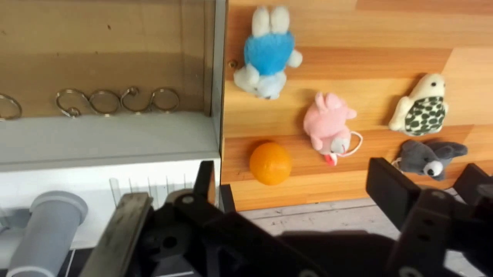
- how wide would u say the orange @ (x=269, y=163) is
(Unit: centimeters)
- 4.2 centimeters
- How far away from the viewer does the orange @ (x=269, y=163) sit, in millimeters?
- 275 millimeters
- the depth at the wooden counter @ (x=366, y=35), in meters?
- 0.248 meters
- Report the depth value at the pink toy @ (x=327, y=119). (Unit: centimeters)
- 26.8 centimeters
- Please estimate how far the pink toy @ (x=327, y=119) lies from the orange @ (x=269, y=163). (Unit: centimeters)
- 6.9 centimeters
